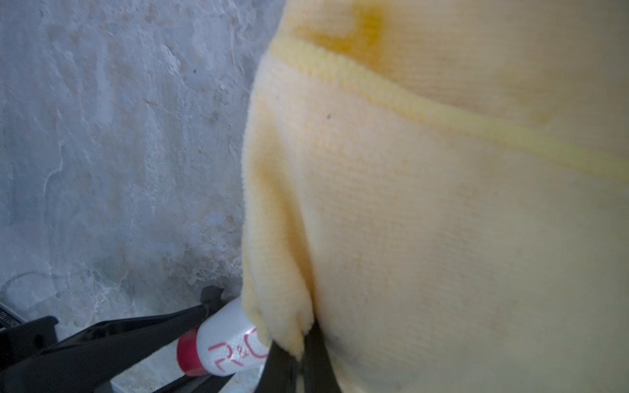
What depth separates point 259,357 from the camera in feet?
0.345

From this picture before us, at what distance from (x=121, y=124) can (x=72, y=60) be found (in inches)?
1.93

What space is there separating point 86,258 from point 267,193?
0.711 feet

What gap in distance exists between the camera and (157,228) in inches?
5.84

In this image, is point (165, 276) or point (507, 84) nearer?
point (507, 84)

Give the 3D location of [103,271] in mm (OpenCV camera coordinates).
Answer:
(-168, 59, 184)

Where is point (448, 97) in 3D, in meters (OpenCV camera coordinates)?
(0.041, -0.026, 0.062)

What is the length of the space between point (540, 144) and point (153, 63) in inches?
6.58

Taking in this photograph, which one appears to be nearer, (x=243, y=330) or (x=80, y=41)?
(x=243, y=330)

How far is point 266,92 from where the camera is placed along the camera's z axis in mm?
63

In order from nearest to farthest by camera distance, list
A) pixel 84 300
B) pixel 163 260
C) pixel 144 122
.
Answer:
pixel 144 122, pixel 163 260, pixel 84 300

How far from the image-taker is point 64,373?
88mm

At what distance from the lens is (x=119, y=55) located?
124 mm

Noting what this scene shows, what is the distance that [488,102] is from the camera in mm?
62

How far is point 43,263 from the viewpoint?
0.216 metres

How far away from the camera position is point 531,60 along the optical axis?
0.060 metres

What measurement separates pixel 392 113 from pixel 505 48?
0.037 metres

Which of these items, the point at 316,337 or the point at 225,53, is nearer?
the point at 316,337

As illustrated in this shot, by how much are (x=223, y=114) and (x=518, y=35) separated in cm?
11.2

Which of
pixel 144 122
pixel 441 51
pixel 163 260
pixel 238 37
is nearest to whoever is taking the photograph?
pixel 441 51

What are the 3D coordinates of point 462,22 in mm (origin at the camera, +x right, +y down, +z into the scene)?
(43, -44, 59)

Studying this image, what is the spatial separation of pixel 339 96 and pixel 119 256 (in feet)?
0.663

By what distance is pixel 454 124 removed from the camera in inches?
2.40
